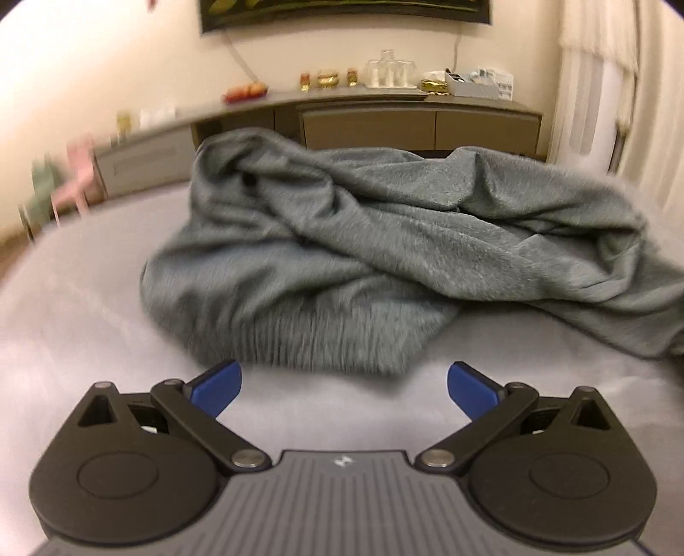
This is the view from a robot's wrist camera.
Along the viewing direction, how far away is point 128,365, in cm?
21.5 centimeters.

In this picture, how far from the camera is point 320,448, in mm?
Somewhere near 170 millimeters.

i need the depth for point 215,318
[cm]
Approximately 19.3 centimeters.

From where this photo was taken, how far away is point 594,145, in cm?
It's 115.6 centimeters away.

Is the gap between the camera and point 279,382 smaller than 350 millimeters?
yep

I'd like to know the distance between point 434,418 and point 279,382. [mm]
approx 101 millimeters

